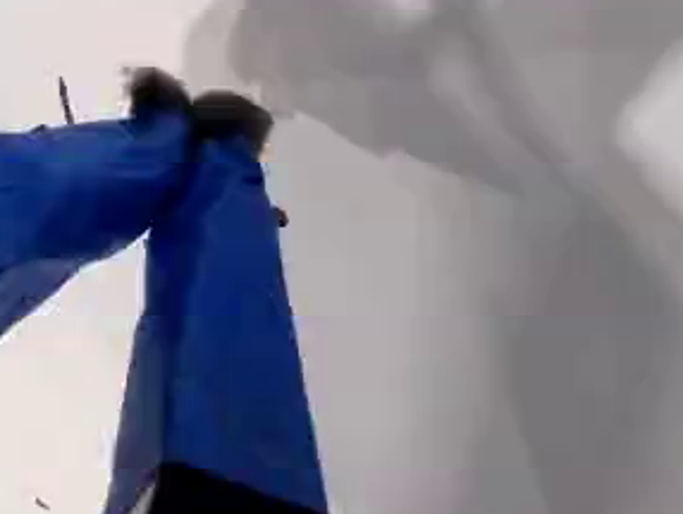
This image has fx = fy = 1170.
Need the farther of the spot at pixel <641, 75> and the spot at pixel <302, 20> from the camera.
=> spot at pixel <302, 20>
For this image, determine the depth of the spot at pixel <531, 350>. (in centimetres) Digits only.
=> 18
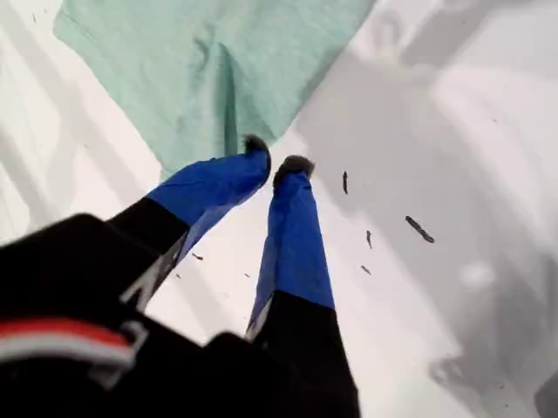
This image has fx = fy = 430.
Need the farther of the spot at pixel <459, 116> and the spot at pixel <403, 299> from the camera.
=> spot at pixel <403, 299>
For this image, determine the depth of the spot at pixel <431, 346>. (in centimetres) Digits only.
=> 24
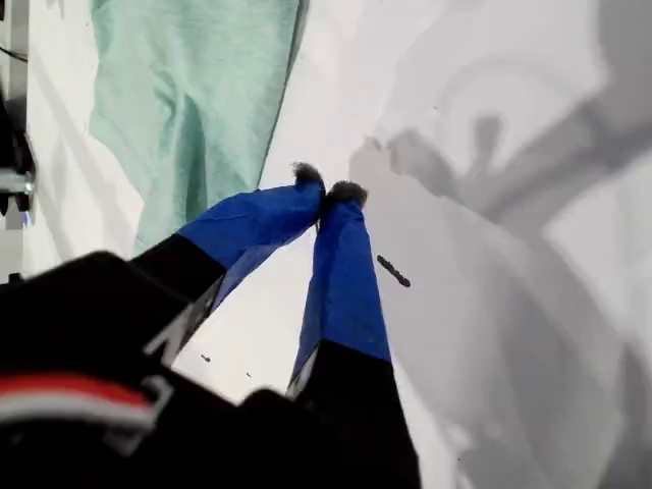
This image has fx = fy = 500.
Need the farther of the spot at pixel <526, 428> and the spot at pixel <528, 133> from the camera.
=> spot at pixel <526, 428>
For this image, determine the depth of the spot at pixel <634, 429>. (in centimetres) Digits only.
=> 15
